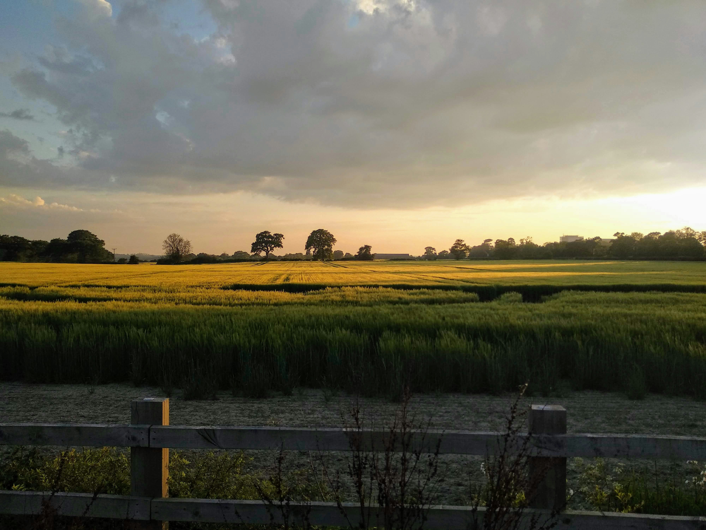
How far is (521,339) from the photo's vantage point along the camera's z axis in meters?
9.70

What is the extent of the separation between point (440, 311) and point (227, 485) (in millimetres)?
11480

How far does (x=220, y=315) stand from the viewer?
13.6 meters

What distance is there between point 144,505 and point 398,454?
276cm

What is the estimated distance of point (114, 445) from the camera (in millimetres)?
2885

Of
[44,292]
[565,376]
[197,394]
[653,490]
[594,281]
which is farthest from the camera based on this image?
[594,281]

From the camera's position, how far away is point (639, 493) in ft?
12.1

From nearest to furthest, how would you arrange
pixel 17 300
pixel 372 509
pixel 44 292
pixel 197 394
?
pixel 372 509 < pixel 197 394 < pixel 17 300 < pixel 44 292

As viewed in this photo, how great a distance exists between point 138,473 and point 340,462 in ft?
7.74

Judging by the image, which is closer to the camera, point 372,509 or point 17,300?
point 372,509

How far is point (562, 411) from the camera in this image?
2652mm

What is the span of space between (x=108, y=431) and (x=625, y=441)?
10.4 feet

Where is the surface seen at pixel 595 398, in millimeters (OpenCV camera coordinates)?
(4030, 2218, 7473)

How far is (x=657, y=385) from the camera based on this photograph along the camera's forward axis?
7938mm

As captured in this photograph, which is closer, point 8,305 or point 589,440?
point 589,440

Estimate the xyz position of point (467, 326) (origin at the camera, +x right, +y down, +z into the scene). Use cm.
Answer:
(288, 155, 1133)

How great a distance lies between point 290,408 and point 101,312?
9.93 m

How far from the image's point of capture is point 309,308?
1569cm

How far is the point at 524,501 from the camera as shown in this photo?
7.80 feet

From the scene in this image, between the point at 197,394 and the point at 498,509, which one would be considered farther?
the point at 197,394

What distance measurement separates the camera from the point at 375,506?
10.2ft

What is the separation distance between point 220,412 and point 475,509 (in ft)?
16.5

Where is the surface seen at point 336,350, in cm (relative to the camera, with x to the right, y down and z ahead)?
(-32, 164, 864)
